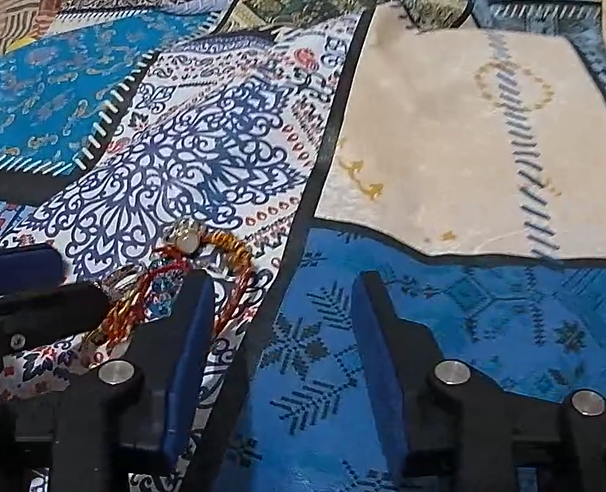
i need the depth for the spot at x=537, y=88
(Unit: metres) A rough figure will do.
Maybe 0.26 metres.
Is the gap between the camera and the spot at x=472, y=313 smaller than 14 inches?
yes
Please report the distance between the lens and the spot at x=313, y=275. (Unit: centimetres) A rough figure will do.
16 centimetres, roughly.
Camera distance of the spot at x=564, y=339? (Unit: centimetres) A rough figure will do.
The camera is 14 centimetres from the spot at x=564, y=339.
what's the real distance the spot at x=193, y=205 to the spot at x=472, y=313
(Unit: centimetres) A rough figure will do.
About 12 centimetres apart.
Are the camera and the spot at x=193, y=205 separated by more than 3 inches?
yes
